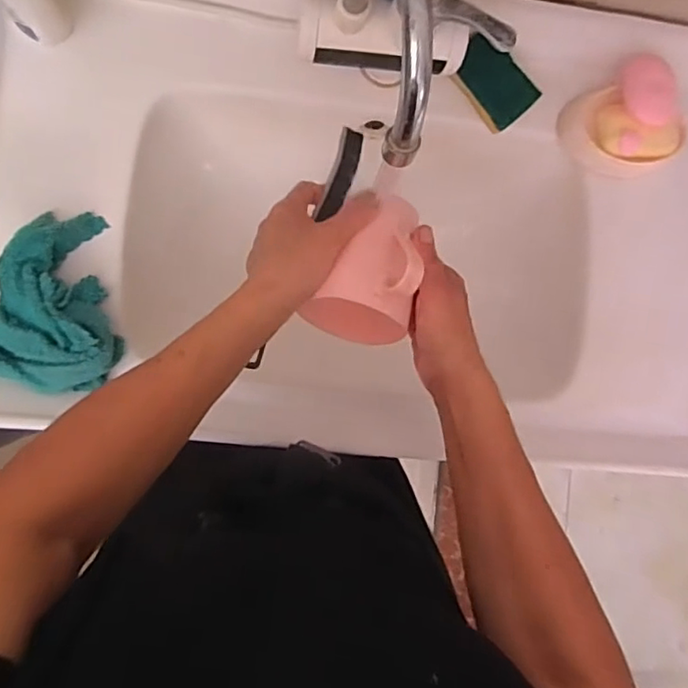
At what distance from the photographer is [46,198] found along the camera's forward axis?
540 mm

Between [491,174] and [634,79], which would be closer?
[634,79]

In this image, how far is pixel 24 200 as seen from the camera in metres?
0.53

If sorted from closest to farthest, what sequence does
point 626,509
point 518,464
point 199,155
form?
point 518,464 < point 199,155 < point 626,509

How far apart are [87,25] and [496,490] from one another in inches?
21.49

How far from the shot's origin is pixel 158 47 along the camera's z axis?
0.55 m

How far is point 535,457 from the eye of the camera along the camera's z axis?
2.222ft

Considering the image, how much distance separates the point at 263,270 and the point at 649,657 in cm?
151.2

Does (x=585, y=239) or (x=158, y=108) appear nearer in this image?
(x=158, y=108)

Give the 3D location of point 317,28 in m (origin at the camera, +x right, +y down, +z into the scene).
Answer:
(-0.024, -0.281, 0.493)

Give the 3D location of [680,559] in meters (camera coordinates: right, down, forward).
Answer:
(0.806, 0.506, 1.501)

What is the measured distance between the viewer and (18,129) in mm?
525

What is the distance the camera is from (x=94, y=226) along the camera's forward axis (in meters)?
0.54

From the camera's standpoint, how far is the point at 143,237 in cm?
60.5

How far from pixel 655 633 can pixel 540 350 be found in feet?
3.77

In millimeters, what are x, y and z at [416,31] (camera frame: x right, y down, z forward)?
(41, -180, 321)

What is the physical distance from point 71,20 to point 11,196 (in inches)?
7.01

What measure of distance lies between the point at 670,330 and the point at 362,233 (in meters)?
0.39

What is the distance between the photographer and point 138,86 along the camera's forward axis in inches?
21.73

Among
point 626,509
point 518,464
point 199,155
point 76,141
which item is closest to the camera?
point 518,464

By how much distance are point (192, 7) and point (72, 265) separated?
0.915ft

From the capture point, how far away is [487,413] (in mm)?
445
